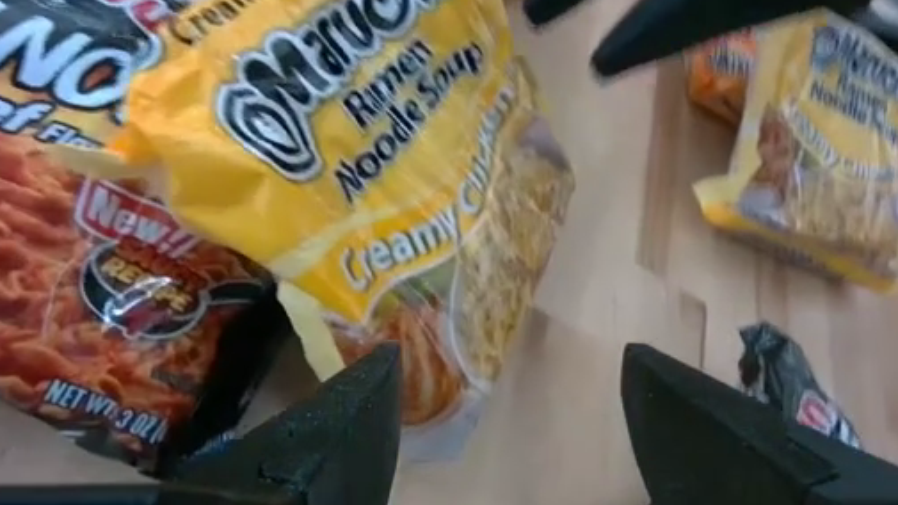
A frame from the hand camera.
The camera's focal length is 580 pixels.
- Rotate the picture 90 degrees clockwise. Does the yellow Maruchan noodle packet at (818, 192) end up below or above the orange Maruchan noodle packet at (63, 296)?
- Below
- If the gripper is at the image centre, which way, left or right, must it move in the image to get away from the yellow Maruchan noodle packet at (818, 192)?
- Left
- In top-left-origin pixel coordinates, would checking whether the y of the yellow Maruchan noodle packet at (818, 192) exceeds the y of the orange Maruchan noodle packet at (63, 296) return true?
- No
